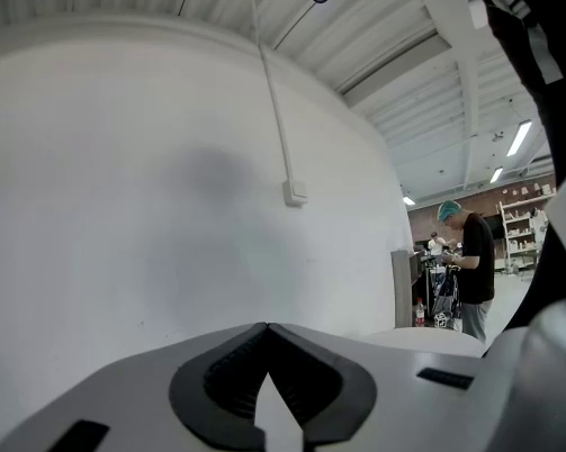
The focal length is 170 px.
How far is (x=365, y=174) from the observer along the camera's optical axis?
3.944 feet

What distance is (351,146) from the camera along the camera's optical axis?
1182 mm

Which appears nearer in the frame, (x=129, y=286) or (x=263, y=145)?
(x=129, y=286)

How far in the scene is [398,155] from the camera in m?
2.593

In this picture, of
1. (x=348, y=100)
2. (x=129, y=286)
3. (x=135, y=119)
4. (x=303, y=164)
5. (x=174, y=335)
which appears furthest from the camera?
(x=348, y=100)

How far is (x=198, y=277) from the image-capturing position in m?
0.384

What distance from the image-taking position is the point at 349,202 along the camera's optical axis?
92.7 cm

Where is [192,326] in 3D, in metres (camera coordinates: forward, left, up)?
(0.344, 0.221, -0.249)

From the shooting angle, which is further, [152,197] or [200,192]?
[200,192]

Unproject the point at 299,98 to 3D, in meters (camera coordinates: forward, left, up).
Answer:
(0.902, -0.111, 0.767)

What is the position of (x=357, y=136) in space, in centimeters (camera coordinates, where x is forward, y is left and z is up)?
(134.5, -64.4, 77.6)

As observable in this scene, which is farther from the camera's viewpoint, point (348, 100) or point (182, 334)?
point (348, 100)

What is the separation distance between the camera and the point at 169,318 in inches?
12.43

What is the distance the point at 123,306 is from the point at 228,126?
2.053 feet

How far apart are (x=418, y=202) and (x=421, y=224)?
1.497 metres

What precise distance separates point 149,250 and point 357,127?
70.31 inches

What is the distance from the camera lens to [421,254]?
1.401m

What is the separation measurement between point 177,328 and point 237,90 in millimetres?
889

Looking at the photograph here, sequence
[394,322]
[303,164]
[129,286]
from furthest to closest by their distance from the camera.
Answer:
[394,322]
[303,164]
[129,286]

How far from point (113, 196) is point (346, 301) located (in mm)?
932

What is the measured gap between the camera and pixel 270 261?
1.725 ft

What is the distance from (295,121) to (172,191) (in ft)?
2.269

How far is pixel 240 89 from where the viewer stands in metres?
0.626
